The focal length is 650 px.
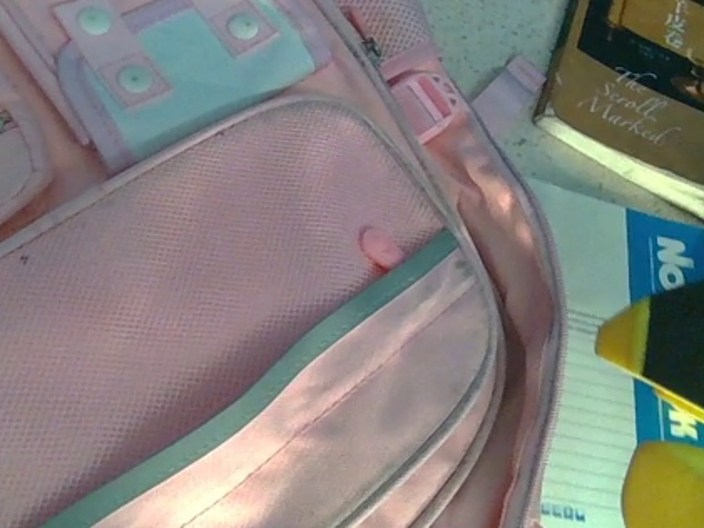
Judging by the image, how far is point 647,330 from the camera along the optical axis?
11.30 inches

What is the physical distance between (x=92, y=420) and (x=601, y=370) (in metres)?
0.28

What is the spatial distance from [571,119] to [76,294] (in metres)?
0.32

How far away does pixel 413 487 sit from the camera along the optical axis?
9.59 inches

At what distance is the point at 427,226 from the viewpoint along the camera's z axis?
27.8 cm

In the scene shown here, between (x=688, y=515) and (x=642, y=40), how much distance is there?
451 mm

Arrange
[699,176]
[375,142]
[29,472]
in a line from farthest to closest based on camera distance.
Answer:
[699,176]
[375,142]
[29,472]

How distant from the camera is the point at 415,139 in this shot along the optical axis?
30.8cm

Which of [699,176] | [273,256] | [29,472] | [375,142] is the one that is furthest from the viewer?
[699,176]

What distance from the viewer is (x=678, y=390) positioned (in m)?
0.27

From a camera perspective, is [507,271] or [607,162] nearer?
[507,271]

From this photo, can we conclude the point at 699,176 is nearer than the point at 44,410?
No

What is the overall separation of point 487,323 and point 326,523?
0.10m

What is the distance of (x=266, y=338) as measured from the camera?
0.24 metres

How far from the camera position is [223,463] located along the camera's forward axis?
0.21 meters

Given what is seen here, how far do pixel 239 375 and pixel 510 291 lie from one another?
0.14 meters

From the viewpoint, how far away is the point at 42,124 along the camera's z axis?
24.9 cm

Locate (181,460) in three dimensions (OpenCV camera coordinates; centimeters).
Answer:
(-5.5, 6.3, 20.6)

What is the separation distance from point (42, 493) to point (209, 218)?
110 mm

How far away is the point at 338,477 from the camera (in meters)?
0.23

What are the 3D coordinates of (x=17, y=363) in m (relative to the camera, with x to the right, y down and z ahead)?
(-0.111, 0.033, 0.206)

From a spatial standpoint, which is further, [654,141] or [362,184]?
[654,141]

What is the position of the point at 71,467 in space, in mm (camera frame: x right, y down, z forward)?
(-90, 65, 202)
